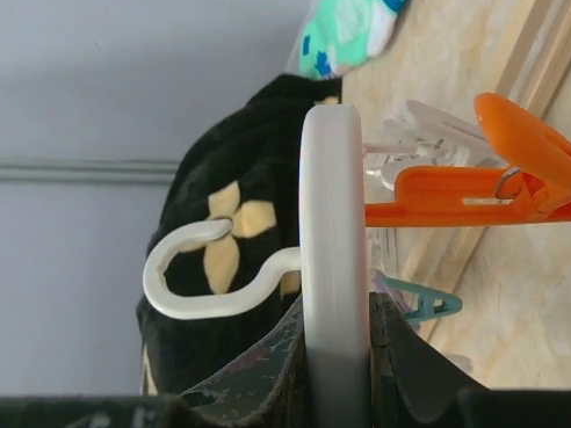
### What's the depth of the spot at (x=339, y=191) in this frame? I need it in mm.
About 99 mm from the camera.

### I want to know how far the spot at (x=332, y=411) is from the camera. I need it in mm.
The camera is 96 mm from the spot at (x=332, y=411).

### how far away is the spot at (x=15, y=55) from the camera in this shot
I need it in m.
About 0.687 m from the camera.

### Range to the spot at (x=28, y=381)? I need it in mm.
724 mm.

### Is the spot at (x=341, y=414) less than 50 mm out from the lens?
No

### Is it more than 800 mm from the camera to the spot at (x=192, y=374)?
No

